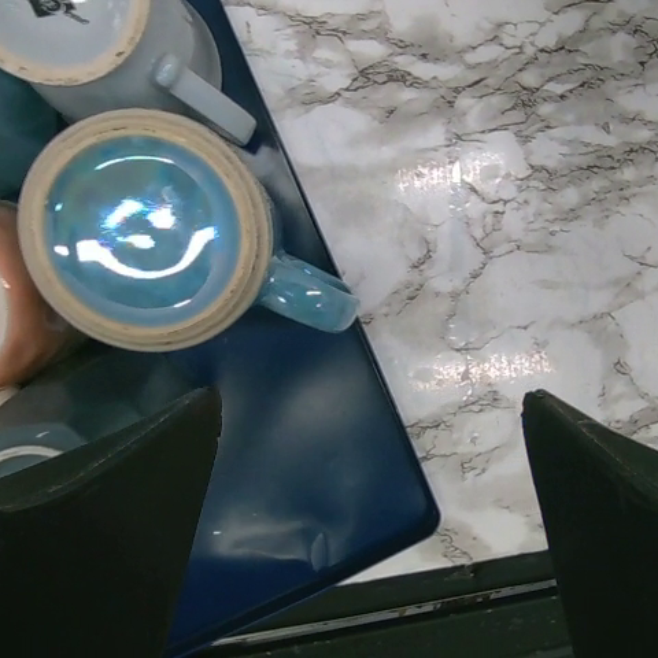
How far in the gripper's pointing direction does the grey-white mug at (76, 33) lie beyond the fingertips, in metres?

Around 0.121 m to go.

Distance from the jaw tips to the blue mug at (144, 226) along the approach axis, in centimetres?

Estimated 6.4 cm.

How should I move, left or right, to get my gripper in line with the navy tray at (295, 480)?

left

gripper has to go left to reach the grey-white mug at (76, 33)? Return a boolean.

true

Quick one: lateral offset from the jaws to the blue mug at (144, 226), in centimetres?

Probably 7.8 cm to the left.

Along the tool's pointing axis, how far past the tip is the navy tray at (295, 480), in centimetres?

The navy tray at (295, 480): 6.0 cm.

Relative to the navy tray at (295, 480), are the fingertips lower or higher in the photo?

In the photo, the fingertips appear higher than the navy tray at (295, 480).

